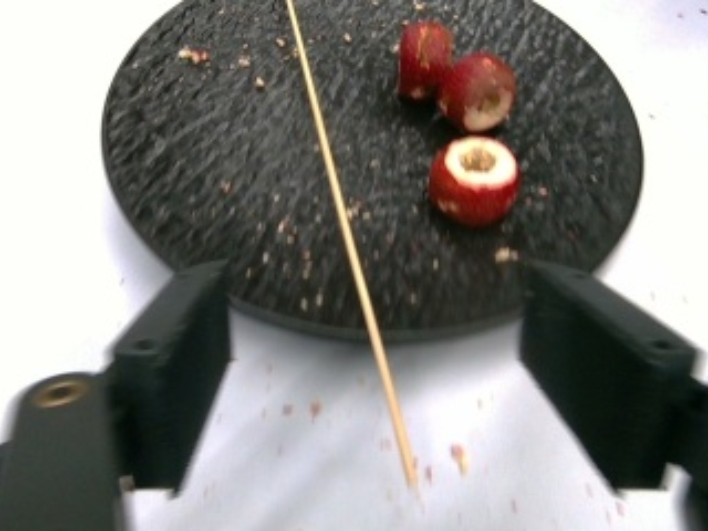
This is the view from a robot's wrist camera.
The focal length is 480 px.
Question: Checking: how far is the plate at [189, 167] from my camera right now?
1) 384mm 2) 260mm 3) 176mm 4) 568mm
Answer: 3

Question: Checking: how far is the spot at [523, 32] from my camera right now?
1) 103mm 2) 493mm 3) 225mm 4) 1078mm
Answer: 3

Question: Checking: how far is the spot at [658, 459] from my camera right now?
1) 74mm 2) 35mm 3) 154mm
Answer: 1

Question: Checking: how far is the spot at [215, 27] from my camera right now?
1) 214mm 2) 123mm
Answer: 1

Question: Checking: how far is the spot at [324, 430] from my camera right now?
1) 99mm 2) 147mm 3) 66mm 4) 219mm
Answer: 2

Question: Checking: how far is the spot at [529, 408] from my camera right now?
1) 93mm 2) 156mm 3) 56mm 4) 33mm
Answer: 2

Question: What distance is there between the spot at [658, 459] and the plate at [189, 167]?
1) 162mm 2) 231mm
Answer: 1

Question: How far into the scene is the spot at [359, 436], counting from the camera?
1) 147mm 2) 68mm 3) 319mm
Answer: 1

